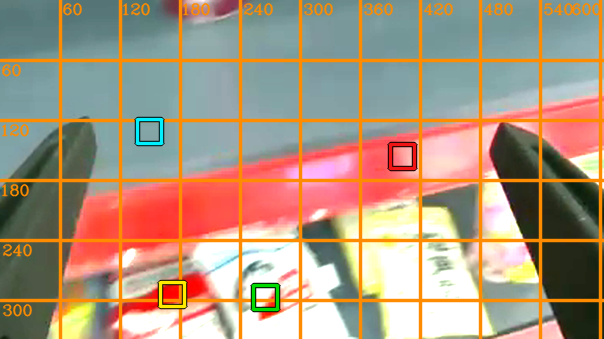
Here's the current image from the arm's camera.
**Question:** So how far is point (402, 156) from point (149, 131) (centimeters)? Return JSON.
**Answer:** {"answer_cm": 14.8}

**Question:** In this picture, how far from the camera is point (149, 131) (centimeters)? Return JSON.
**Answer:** {"answer_cm": 29.5}

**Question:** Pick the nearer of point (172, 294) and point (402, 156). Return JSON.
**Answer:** {"answer": "point (402, 156)"}

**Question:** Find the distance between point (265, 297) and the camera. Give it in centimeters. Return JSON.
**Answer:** {"answer_cm": 63.1}

